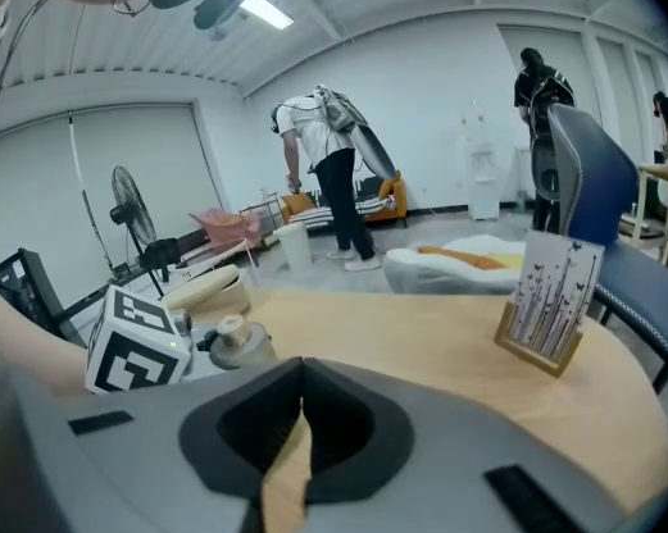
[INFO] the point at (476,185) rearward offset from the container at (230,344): 5.5 ft
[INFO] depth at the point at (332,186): 4.4 ft
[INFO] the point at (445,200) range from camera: 8.3 ft
